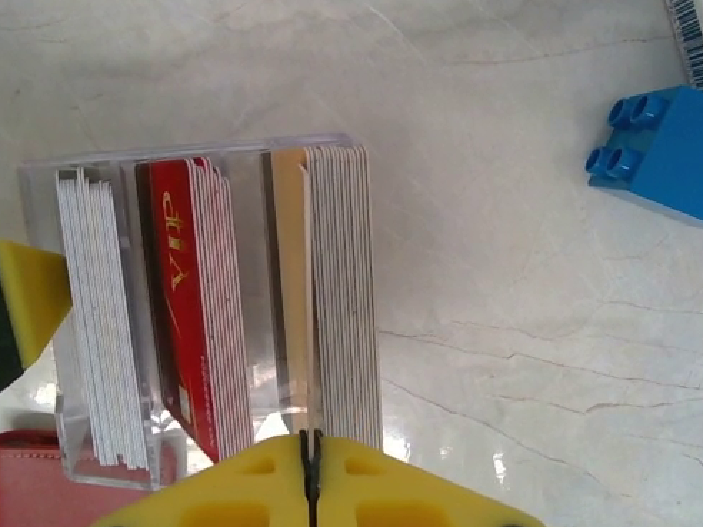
**Question:** Check whether the distance from the camera to point [599, 6] exceeds 100 mm.
**Answer:** yep

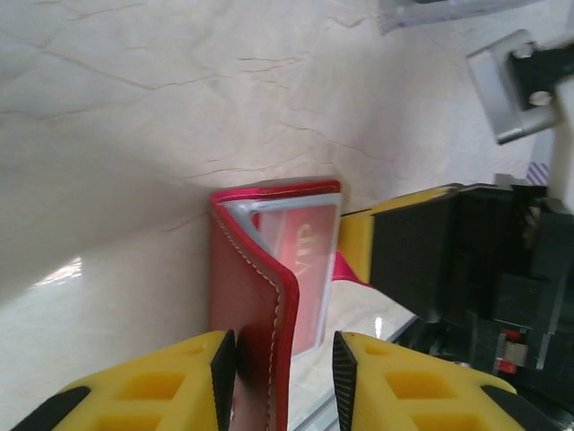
**Question:** Check whether the distance from the camera to point [221, 289] exceeds 260 mm.
**Answer:** nope

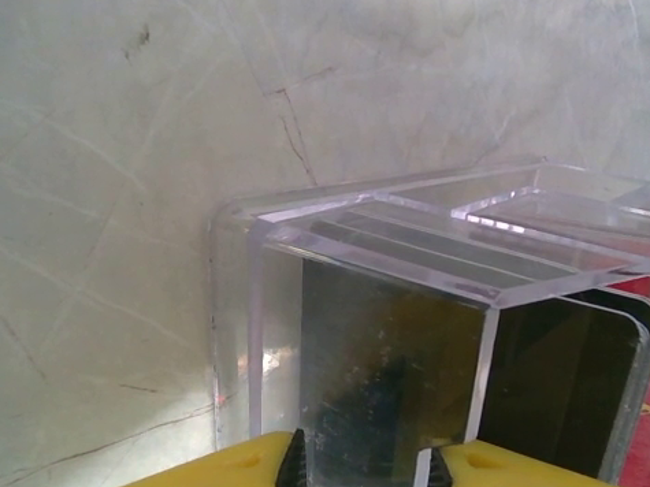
**Question:** Check whether the distance from the camera to point [550, 346] exceeds 190 mm.
**Answer:** nope

